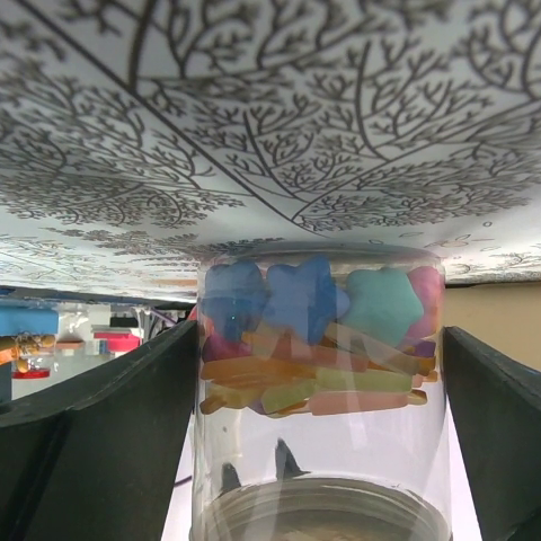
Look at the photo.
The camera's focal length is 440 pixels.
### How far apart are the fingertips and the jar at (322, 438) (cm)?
around 4.4 centimeters

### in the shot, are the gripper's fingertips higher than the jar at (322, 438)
yes

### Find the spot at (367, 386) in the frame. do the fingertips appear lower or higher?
higher

